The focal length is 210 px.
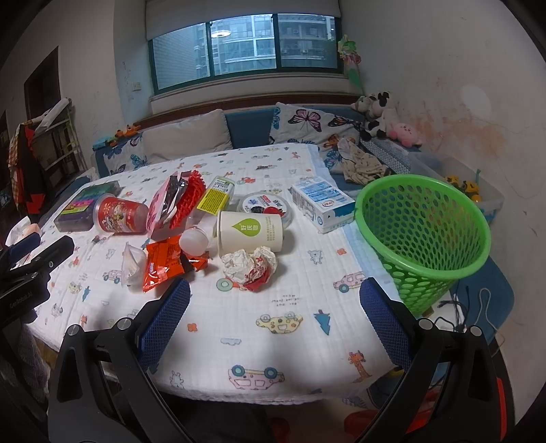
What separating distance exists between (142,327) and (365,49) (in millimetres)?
2052

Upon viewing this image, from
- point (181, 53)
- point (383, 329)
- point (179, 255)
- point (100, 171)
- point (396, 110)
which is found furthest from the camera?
point (181, 53)

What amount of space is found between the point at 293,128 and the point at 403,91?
805mm

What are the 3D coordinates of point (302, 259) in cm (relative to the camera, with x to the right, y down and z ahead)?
(3.9, 5.4, 28.8)

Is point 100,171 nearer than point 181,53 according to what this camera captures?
Yes

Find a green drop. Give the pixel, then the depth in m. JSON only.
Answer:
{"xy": [251, 230], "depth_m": 0.262}

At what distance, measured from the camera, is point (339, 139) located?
1214mm

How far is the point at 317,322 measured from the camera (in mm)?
210

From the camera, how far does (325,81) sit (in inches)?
68.08

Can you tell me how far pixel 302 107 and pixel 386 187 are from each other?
3.496 feet

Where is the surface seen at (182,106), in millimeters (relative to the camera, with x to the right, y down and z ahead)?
(-924, -1142, 1740)

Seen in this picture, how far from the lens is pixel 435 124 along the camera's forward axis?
2.675ft

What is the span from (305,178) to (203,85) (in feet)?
6.122

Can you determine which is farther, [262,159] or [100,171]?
[100,171]

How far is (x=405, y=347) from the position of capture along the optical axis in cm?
5.7

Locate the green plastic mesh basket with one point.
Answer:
(423, 239)

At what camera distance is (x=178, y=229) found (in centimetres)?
36.7

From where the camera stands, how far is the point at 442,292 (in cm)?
25.3

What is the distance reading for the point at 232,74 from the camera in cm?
173.5
